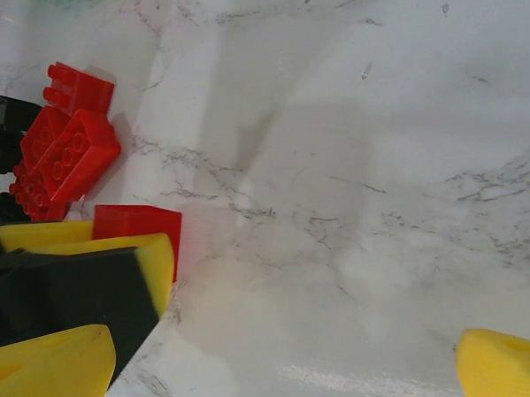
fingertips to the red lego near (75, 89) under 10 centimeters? No.
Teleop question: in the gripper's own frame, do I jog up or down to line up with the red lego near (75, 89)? Up.
